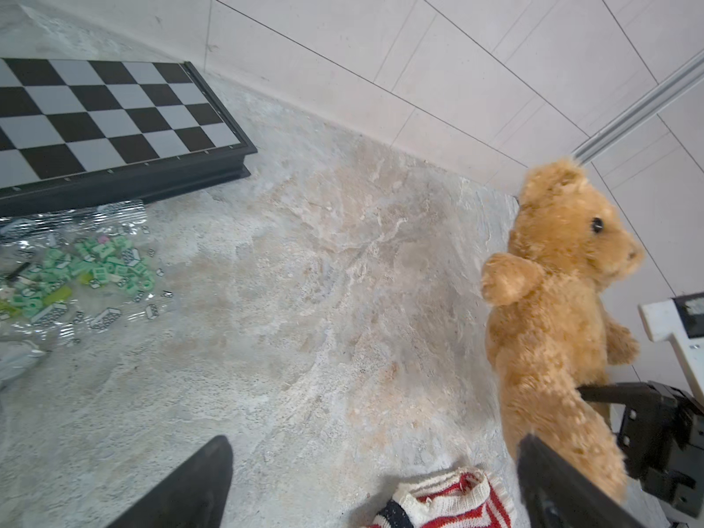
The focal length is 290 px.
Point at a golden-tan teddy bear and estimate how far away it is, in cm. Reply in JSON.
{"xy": [556, 338], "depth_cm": 25.8}
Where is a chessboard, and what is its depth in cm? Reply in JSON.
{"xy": [60, 119], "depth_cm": 23.7}
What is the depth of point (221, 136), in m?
0.32
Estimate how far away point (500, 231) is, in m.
0.67
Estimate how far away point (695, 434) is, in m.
0.20
